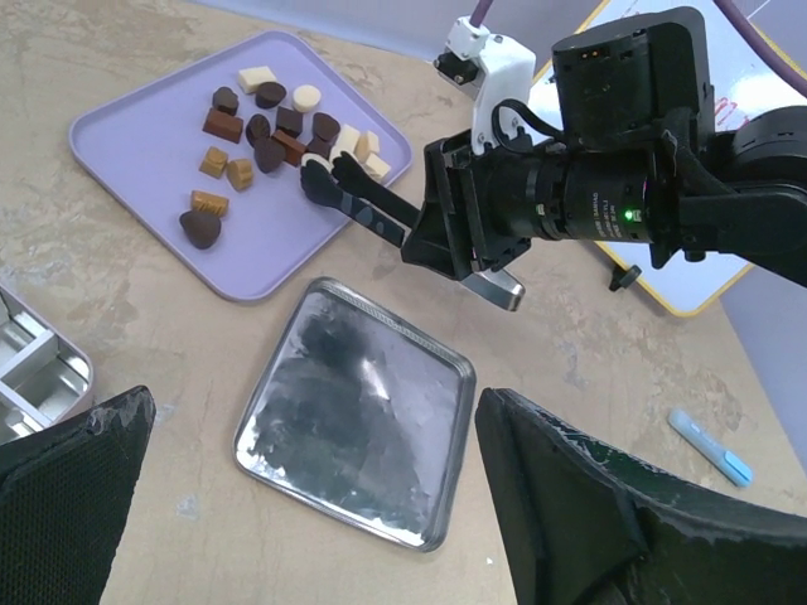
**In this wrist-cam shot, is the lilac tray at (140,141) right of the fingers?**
No

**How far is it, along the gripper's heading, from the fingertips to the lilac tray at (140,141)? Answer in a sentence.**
Depth-wise, along the approach, the lilac tray at (140,141) lies in front of the fingers by 35.2 cm.

